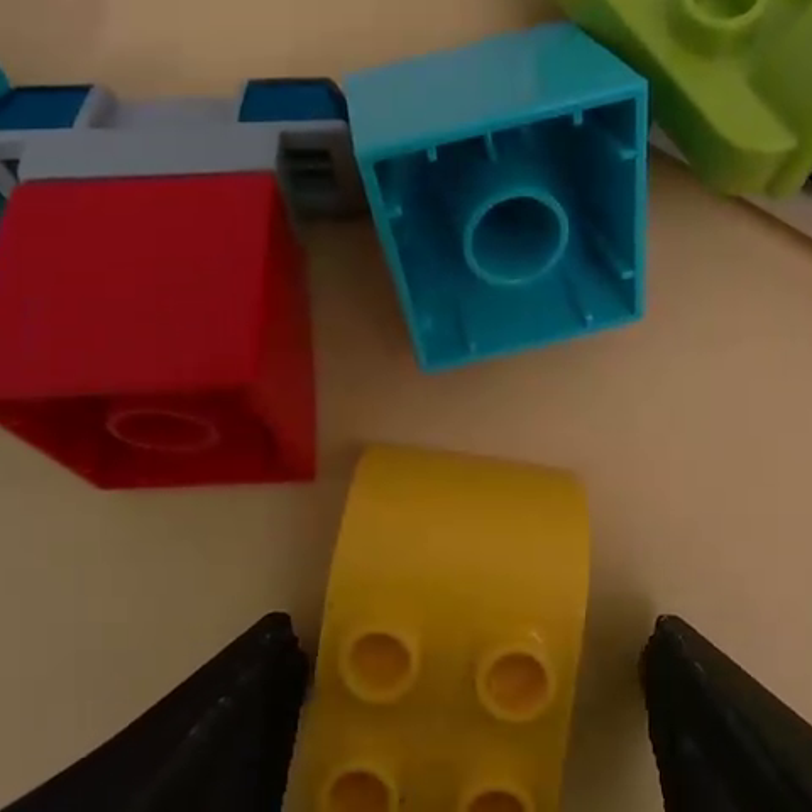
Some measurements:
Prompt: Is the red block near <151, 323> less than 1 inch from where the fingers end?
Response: No.

